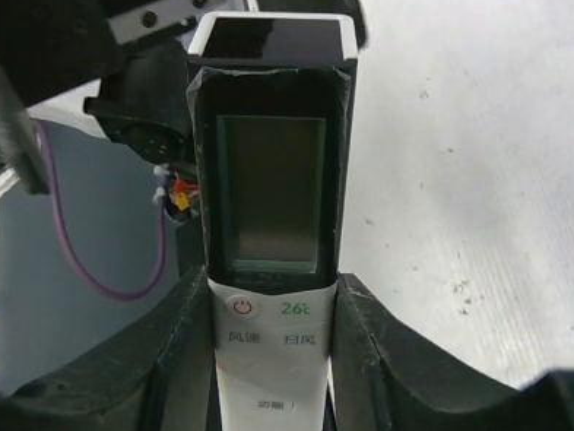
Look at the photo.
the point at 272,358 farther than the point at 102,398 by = 69 mm
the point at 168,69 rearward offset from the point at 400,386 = 359 mm
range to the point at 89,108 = 423 mm
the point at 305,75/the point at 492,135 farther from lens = the point at 492,135
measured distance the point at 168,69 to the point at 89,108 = 65 mm
